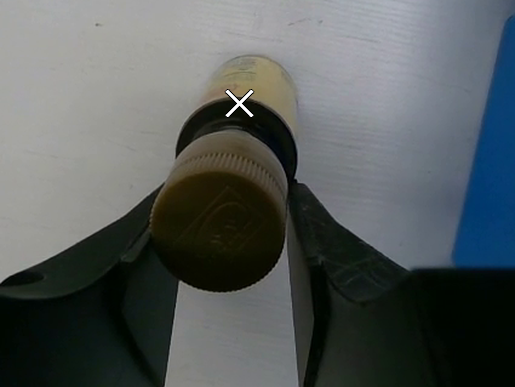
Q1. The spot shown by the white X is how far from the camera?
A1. That's 147 millimeters.

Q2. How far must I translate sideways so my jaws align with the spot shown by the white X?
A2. Close to 1 millimeter right.

